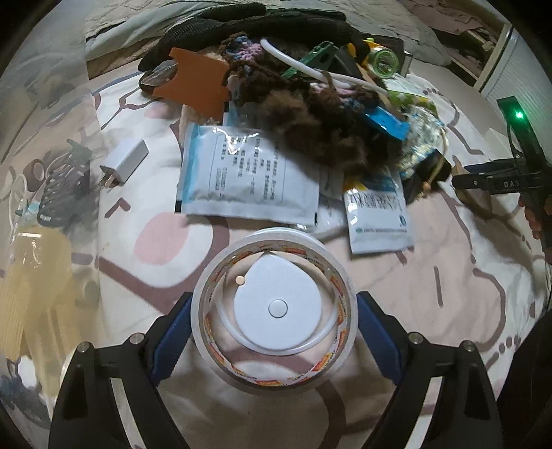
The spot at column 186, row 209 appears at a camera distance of 14cm.
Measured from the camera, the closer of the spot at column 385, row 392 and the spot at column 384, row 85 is the spot at column 385, row 392.
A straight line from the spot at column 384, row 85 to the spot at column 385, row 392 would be 28cm long.
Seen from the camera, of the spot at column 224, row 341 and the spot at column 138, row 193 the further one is the spot at column 138, row 193.
